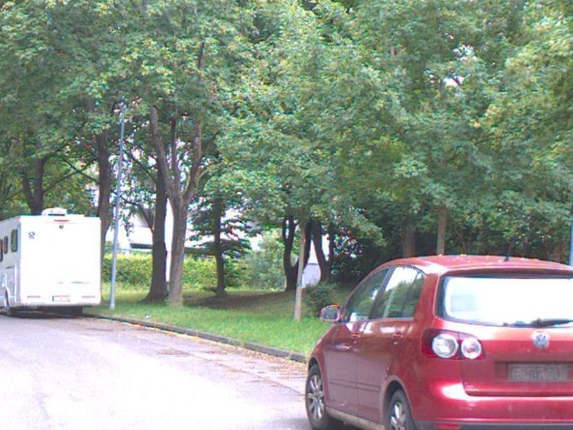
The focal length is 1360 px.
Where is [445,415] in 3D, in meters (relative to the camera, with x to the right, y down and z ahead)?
(1.12, 1.34, 9.67)

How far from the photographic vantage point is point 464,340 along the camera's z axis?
32.0 feet

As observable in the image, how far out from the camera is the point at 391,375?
10.4 m

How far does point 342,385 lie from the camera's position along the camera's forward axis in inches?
467

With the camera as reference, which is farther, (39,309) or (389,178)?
(39,309)

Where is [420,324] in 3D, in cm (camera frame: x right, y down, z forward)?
(99, 77, 1015)

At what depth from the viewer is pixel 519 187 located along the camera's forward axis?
22520 millimetres

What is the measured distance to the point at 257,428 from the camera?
483 inches

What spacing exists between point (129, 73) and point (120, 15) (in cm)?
595

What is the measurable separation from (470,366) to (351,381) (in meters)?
2.19

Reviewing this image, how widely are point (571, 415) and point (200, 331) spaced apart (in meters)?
19.6

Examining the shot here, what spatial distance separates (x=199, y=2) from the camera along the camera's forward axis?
34.0m

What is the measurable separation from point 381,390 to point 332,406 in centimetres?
179

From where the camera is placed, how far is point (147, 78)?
33860mm

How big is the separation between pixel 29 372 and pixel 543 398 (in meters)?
10.0

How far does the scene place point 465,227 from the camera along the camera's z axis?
137ft

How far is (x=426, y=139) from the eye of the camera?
73.9 feet

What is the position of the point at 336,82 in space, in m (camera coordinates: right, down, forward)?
(0.76, -1.93, 20.95)

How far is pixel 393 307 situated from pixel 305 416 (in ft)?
9.93
